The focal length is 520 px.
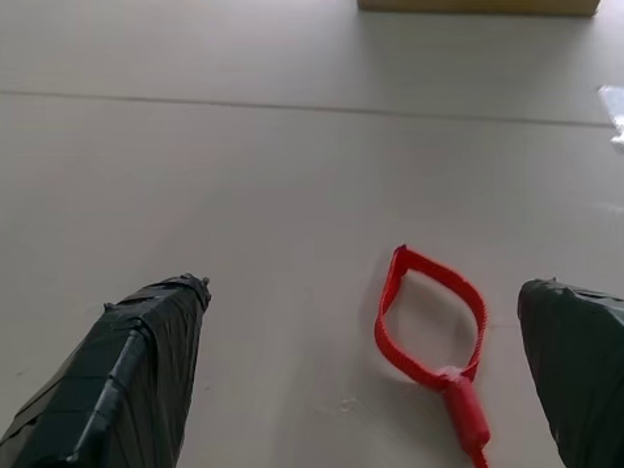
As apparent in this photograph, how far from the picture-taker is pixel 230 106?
0.905 ft

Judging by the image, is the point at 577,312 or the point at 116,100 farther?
the point at 116,100

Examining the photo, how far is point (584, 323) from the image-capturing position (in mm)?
80

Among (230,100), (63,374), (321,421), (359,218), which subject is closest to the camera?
(63,374)

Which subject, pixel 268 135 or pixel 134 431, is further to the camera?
pixel 268 135

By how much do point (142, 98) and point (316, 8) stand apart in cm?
15.1

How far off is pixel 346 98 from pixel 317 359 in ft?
0.534

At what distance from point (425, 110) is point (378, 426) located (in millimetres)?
175

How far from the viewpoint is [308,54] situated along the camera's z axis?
1.042ft

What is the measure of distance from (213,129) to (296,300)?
12.0 centimetres

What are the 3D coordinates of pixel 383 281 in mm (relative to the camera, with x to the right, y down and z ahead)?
(25, 17, 184)

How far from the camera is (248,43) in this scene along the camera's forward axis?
1.081 ft

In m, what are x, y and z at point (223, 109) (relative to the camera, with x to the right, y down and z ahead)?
(-0.046, -0.065, 0.273)

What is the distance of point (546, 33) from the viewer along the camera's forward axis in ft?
1.086

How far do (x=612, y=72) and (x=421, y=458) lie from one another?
0.858 feet

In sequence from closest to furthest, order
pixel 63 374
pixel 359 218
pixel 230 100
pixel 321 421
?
pixel 63 374, pixel 321 421, pixel 359 218, pixel 230 100

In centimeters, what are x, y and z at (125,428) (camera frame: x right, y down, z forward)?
(-2.3, 2.4, 6.2)

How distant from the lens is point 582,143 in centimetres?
24.7

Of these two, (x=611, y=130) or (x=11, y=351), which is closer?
(x=11, y=351)

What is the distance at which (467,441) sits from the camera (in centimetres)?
13.5

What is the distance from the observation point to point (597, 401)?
74 mm

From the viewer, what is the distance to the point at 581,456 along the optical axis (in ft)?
0.253

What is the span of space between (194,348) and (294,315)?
0.258ft
